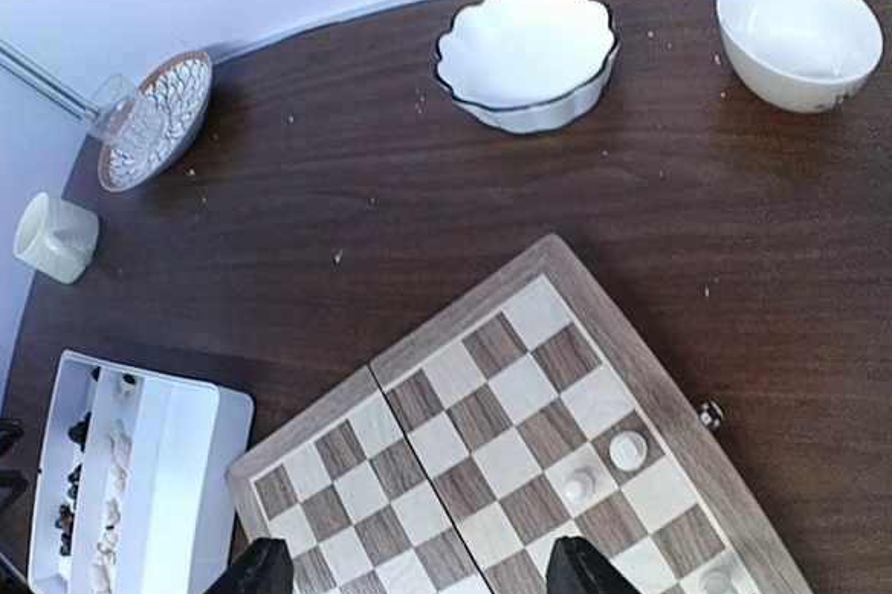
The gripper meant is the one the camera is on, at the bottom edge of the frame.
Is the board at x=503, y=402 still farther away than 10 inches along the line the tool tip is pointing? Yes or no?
no

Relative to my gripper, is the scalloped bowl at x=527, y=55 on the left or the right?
right

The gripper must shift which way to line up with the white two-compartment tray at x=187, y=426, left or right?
left

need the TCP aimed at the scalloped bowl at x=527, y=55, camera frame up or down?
up

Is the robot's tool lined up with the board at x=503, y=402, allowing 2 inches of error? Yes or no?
no

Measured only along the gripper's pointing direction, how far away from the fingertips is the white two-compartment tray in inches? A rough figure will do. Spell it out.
ten inches

